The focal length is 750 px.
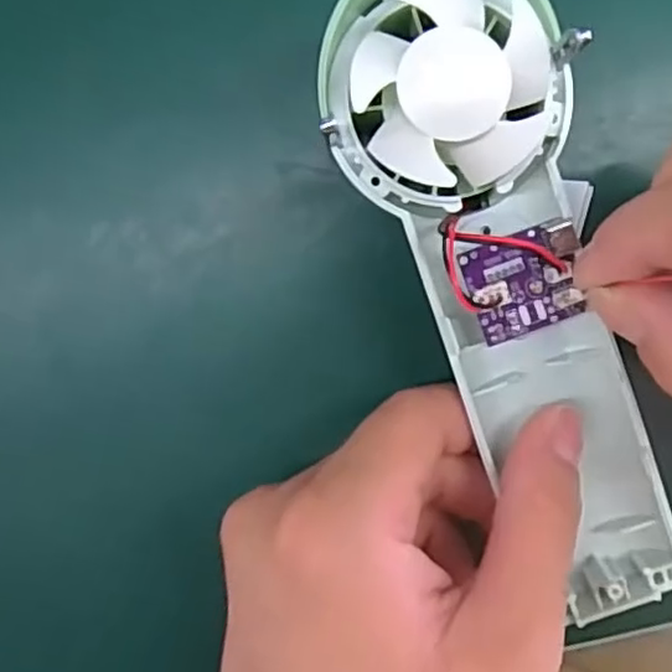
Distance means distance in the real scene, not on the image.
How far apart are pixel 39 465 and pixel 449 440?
0.623 feet

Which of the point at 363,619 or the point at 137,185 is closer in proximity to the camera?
the point at 363,619

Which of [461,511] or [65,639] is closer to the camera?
[461,511]

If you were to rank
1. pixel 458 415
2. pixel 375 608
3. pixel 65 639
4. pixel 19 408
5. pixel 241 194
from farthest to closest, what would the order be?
pixel 241 194 > pixel 65 639 > pixel 19 408 > pixel 458 415 > pixel 375 608

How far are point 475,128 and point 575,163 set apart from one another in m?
0.058

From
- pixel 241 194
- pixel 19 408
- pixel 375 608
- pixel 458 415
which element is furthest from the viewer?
pixel 241 194

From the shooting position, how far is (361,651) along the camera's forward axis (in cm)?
15.8

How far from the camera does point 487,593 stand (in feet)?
0.573

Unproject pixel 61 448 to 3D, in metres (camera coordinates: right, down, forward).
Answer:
(-0.114, 0.046, 0.323)

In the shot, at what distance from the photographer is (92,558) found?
0.348 meters

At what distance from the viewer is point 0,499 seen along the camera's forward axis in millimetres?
295

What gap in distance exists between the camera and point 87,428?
1.095 ft

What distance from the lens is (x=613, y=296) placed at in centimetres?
16.9

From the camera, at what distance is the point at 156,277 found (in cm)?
35.9

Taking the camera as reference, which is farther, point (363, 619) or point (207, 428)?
point (207, 428)

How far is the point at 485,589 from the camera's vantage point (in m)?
0.175

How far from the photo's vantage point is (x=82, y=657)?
35.2 cm

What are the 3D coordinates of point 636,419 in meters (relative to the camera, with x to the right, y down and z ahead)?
(0.078, 0.022, 0.192)

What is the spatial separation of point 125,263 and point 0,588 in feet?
0.461

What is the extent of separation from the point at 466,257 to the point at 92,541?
0.779ft

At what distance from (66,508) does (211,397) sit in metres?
0.092

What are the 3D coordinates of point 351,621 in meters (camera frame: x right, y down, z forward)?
(0.003, 0.058, 0.157)

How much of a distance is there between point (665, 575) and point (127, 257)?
0.831ft
